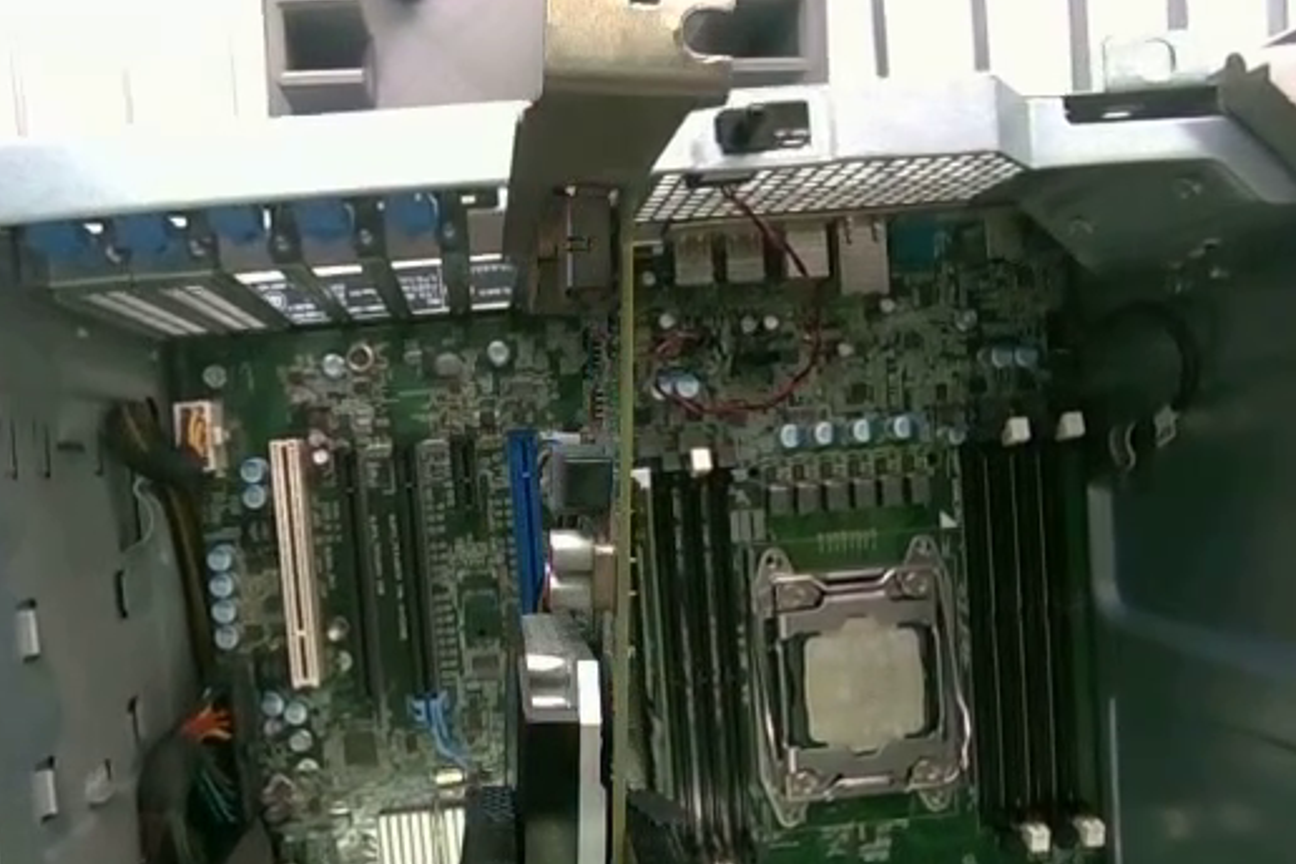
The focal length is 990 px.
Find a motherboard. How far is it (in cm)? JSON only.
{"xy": [860, 717], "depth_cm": 35.6}
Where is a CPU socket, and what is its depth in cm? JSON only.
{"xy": [855, 654], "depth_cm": 35.5}
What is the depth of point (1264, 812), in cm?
28.9
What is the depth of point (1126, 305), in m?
0.33
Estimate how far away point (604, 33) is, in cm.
11.3
